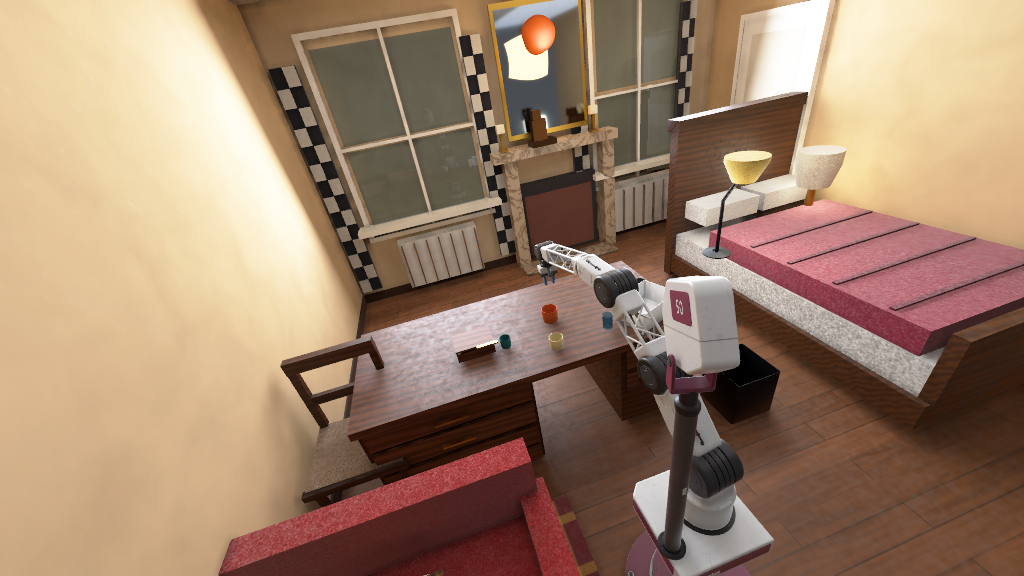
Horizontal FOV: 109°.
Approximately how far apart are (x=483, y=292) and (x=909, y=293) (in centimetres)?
339.7

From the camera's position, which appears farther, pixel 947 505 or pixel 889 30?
pixel 889 30

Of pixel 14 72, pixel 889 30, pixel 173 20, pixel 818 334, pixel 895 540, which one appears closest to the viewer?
pixel 14 72

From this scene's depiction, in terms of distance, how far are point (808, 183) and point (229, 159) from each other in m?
4.336

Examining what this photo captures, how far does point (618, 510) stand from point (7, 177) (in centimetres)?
267.0

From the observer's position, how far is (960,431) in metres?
2.106

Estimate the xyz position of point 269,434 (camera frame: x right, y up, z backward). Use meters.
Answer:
(-1.192, -0.720, -1.827)

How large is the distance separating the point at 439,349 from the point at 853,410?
2600 mm

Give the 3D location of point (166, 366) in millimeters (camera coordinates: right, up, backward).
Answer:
(-1237, -281, -1331)

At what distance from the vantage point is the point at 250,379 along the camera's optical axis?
1.800 m

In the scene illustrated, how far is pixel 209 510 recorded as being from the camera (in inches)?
52.73

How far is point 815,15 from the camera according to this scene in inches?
122.16

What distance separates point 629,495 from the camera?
2.099 metres

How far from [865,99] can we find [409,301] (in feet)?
15.082

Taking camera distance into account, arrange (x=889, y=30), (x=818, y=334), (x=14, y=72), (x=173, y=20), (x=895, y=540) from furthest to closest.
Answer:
1. (x=889, y=30)
2. (x=818, y=334)
3. (x=173, y=20)
4. (x=895, y=540)
5. (x=14, y=72)

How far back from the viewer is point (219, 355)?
1628mm

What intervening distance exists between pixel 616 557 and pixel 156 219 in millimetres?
2554

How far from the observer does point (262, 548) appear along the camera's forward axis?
135.1cm

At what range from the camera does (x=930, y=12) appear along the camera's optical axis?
2.495 meters

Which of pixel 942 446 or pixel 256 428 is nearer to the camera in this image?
pixel 256 428

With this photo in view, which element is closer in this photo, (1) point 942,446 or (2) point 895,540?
(2) point 895,540

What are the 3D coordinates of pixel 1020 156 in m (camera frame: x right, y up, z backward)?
(3.137, 0.811, -2.293)

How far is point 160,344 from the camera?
133.2cm
